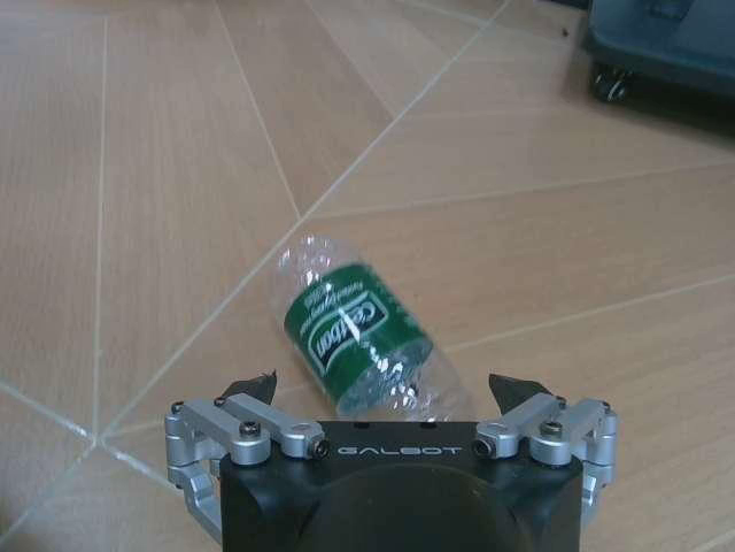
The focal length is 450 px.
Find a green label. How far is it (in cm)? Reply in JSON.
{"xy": [330, 327], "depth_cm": 23.6}
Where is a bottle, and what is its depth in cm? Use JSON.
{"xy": [379, 367], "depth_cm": 22.4}
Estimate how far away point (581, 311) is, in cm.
33.5
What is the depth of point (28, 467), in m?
0.23
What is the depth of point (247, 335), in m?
0.29
